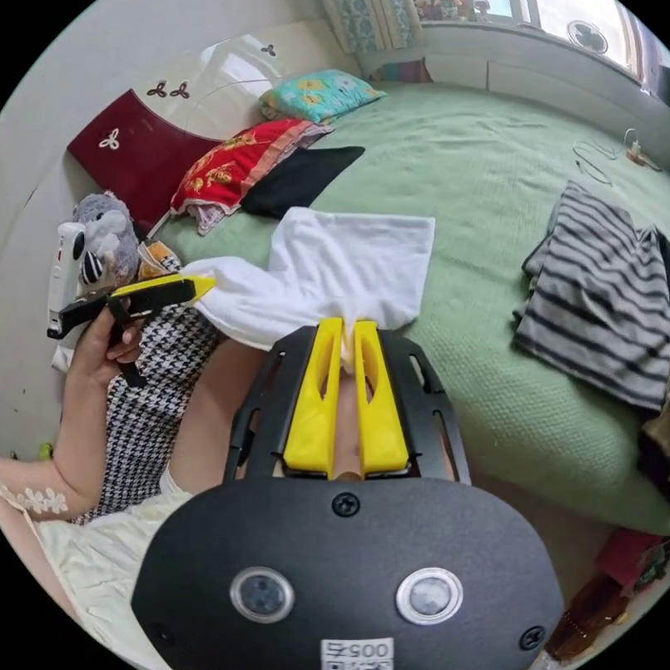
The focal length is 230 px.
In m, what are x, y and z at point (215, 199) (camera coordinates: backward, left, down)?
(-0.523, 0.329, -0.359)

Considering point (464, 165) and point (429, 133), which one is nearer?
point (464, 165)

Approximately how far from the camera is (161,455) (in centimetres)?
59.0

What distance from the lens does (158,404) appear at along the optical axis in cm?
55.2

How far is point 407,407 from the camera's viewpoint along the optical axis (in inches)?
2.83

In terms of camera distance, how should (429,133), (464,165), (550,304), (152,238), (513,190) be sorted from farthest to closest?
(152,238) → (429,133) → (464,165) → (513,190) → (550,304)

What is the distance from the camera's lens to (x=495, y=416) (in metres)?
0.202

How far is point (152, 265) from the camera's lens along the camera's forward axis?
0.535 meters

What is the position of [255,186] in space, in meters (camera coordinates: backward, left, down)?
(-0.500, 0.207, -0.371)

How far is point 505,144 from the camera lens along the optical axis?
35.3 cm

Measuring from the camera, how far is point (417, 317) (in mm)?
270

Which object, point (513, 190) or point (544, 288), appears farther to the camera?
point (513, 190)

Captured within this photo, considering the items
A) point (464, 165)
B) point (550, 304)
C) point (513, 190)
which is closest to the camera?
point (550, 304)

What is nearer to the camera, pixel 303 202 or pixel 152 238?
pixel 303 202

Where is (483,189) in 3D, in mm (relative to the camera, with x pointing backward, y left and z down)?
(-314, -262, -261)

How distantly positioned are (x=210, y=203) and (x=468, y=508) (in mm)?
715

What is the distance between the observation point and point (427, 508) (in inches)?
1.69

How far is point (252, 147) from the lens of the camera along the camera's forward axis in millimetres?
536

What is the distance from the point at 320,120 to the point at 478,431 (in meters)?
0.966

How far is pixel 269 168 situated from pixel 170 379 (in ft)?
2.173

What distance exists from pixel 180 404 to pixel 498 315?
81.1 centimetres

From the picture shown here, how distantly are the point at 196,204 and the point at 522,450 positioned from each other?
0.827 metres

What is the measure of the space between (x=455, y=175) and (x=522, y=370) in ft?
1.241
